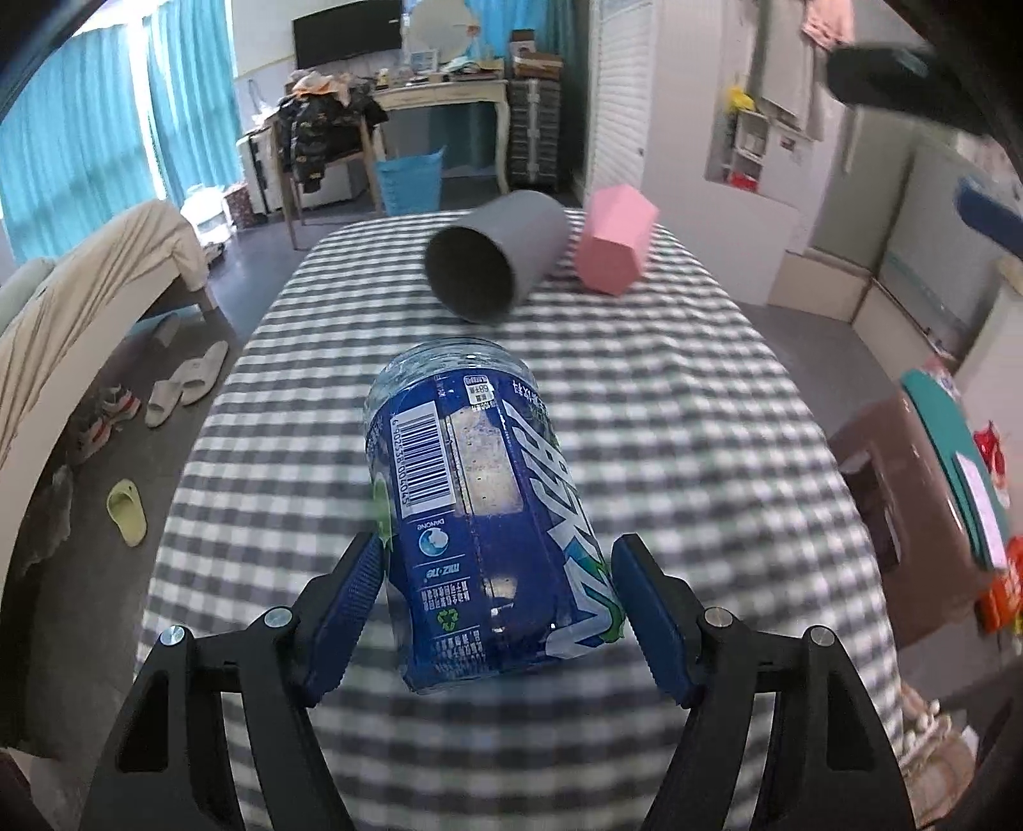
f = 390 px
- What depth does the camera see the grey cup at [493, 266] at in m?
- around 0.271 m
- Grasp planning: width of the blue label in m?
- around 0.057 m
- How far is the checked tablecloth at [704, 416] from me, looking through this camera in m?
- around 0.192 m
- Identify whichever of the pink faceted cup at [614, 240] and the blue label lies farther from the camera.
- the pink faceted cup
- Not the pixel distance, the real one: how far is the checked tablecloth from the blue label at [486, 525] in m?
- around 0.155 m
